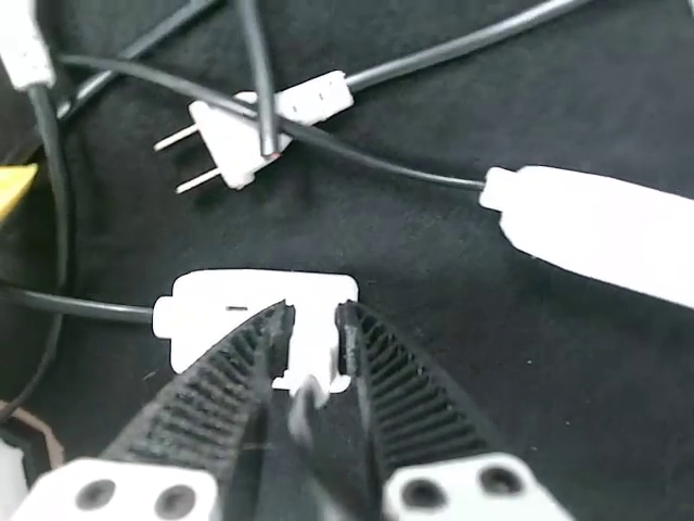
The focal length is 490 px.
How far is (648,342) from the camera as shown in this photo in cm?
13.3

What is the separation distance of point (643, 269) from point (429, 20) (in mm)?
77

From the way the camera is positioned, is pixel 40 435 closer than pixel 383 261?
No

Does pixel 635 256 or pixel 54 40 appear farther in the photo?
pixel 54 40

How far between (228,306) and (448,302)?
0.061 metres

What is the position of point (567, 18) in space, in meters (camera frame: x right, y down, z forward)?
(0.055, -0.057, 0.120)

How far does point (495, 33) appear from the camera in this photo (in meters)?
0.121

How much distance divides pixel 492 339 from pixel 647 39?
0.276 feet

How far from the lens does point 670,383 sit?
0.442 feet

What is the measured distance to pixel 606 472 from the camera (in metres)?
0.143

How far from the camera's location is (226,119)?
128 mm

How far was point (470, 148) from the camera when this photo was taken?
129 millimetres

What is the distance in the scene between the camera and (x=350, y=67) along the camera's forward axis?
129mm

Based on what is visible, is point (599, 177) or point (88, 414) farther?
point (88, 414)

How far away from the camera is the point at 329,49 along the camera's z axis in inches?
5.09

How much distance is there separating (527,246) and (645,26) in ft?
0.198

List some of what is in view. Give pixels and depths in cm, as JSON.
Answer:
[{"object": "white corded block", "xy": [211, 305], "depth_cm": 13.0}]

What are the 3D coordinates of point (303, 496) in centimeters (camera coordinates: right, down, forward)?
(-1.2, 7.9, 16.1)
